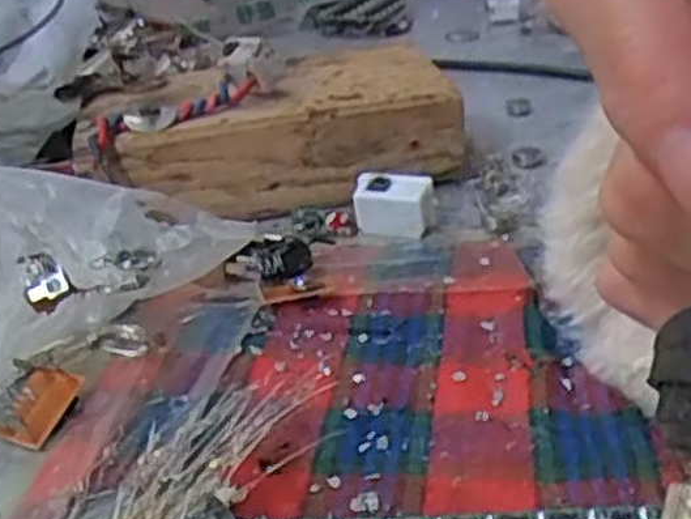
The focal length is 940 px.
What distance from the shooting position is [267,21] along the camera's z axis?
23.98 inches

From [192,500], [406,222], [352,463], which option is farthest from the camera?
[406,222]

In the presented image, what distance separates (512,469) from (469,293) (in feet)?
0.259

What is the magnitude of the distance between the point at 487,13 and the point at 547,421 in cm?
43.4

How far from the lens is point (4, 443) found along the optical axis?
0.239 meters

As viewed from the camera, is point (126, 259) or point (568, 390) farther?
point (126, 259)

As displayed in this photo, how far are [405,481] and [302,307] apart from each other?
0.081 m

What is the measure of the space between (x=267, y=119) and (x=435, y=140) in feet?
0.211

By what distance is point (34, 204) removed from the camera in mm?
265

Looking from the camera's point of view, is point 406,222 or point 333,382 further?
point 406,222

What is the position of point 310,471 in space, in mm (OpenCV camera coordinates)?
(-8, 49, 218)

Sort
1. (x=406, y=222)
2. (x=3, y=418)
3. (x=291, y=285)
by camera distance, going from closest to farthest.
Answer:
(x=3, y=418), (x=291, y=285), (x=406, y=222)

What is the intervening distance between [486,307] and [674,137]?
0.160 m

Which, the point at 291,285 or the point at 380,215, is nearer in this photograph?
the point at 291,285

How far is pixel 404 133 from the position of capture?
0.352 metres

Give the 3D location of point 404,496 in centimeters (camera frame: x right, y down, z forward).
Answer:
(1.3, 5.2, 21.0)

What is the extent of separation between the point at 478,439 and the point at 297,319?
73 millimetres

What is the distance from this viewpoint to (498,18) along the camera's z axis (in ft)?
1.968

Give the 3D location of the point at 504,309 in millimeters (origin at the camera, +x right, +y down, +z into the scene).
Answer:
(46, 14, 278)

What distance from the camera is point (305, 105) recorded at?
34.9cm

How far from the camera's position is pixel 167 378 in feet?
0.838

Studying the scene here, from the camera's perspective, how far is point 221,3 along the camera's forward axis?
23.39 inches

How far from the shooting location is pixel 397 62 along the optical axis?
39.7cm
